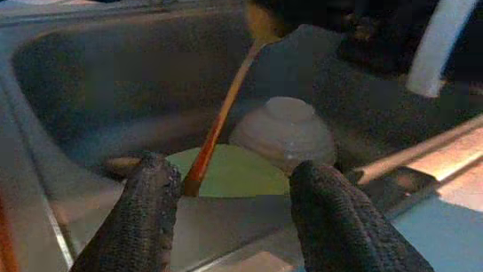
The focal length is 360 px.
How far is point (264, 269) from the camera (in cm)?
13.4
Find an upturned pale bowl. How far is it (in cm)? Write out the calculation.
Position in the image: (282, 129)
Endpoints: (249, 112), (335, 160)
Span in the image = √((335 - 249)² + (160 - 112)²) = 98 px
True span ≈ 13.5 cm
Depth = focal length × true span / span in the image = 360 × 13.5 / 98 = 49.6 cm
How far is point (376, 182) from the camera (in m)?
0.180
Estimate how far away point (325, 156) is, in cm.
48.5
